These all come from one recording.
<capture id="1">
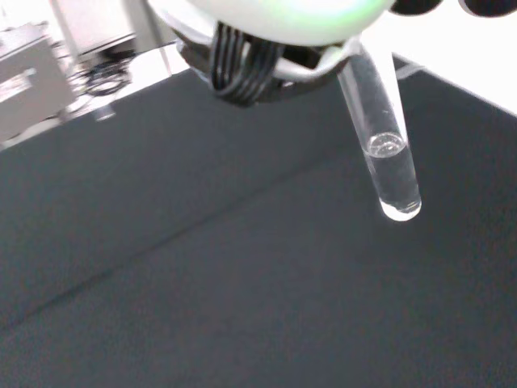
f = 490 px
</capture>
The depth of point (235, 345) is 44.0 cm.
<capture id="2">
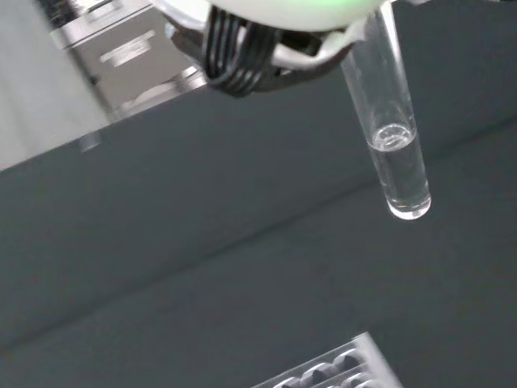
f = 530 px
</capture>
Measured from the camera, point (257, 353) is 45.9 cm away.
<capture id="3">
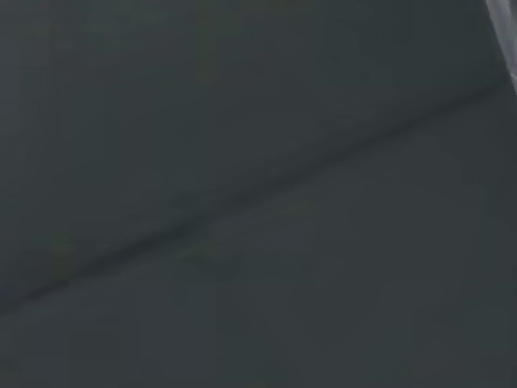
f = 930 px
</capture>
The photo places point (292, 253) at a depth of 51.5 cm.
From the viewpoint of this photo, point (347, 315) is 47.9 cm away.
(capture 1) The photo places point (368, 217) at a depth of 52.2 cm.
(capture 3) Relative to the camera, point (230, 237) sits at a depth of 53.3 cm.
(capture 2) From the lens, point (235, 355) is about 46.3 cm away.
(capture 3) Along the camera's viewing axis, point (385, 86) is 59.6 cm out.
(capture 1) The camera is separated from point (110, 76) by 221.5 cm.
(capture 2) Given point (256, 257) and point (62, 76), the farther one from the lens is point (62, 76).
